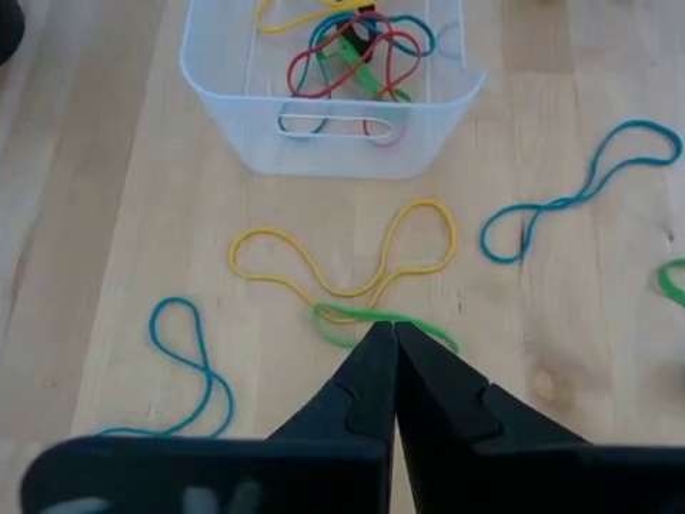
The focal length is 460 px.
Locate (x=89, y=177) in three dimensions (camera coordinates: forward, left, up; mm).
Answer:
(281, 156, 49)

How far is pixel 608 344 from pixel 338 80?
0.716 ft

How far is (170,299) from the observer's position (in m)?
0.26

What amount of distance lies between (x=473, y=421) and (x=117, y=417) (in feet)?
0.76

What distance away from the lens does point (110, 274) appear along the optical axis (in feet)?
0.86

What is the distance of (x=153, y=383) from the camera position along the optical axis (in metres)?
0.24

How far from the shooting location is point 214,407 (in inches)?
9.44

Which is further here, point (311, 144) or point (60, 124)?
point (60, 124)

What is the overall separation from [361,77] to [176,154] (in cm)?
12.8

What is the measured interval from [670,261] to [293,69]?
26.0cm

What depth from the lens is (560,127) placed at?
29.7 cm

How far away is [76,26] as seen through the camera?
0.32 m

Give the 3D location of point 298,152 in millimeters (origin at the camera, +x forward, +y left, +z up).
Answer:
(252, 24, 57)

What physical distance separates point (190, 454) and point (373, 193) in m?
0.25

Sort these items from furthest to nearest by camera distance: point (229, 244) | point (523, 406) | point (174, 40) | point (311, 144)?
point (174, 40), point (229, 244), point (311, 144), point (523, 406)

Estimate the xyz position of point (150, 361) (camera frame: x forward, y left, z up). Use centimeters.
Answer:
(24.6, 10.4, -5.7)

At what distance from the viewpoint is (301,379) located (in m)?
0.24

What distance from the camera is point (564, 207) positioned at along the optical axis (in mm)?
279

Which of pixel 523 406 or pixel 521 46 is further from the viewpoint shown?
pixel 521 46

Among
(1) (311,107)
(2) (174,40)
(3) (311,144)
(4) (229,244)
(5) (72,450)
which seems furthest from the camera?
(2) (174,40)

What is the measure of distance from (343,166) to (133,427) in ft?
0.59

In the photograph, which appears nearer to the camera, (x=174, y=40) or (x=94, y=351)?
(x=94, y=351)

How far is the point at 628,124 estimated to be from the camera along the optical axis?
299mm
